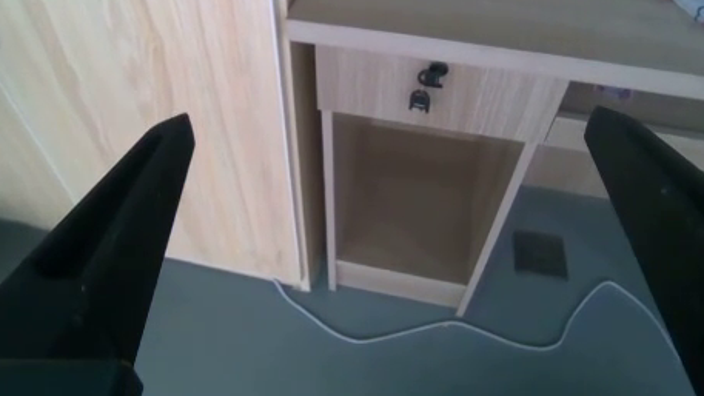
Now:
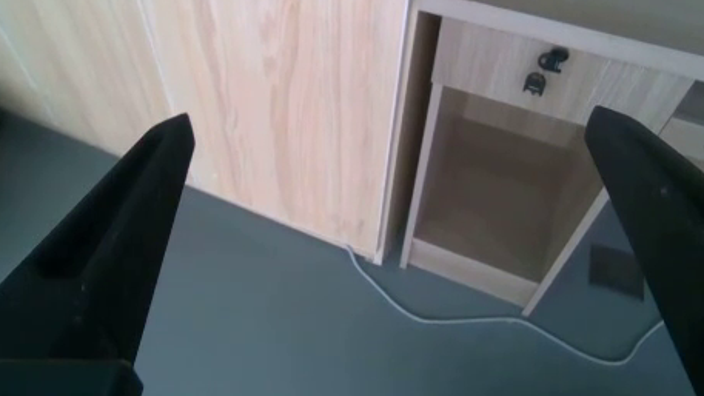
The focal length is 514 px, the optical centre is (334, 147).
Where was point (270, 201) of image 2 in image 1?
[181, 246]
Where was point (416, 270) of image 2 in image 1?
[346, 289]
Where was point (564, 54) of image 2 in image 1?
[443, 69]
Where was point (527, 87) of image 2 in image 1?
[413, 104]
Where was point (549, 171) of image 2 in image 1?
[463, 168]
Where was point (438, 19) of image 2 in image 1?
[311, 47]
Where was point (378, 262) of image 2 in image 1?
[306, 289]
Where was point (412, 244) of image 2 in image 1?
[336, 266]
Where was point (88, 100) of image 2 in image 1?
out of view
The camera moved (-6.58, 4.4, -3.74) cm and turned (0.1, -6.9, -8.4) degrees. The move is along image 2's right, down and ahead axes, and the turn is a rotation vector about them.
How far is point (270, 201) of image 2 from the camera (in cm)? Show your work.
In image 1: (181, 246)
Lens distortion: small
Corrected for the turn = (181, 246) rotated by (-0.1, 6.9, 8.4) degrees = (234, 226)
Parallax in x = 234 - 270 = -36 px
Pixels from centre = 234 - 334 = -100 px
Depth = (focal length * move right - pixels from centre * move ahead) / parallax = (514 * (-6.58) - (-100) * (-3.74)) / (-36) = (-3382.12 - 374) / (-36) = -3756.12 / (-36) = 104.3 cm
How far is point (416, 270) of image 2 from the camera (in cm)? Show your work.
In image 1: (346, 289)
Lens distortion: small
Corrected for the turn = (346, 289) rotated by (-0.1, 6.9, 8.4) degrees = (387, 296)
Parallax in x = 387 - 416 = -29 px
Pixels from centre = 387 - 334 = 53 px
Depth = (focal length * move right - pixels from centre * move ahead) / parallax = (514 * (-6.58) - 53 * (-3.74)) / (-29) = (-3382.12 - (-198.22)) / (-29) = -3183.9 / (-29) = 109.8 cm
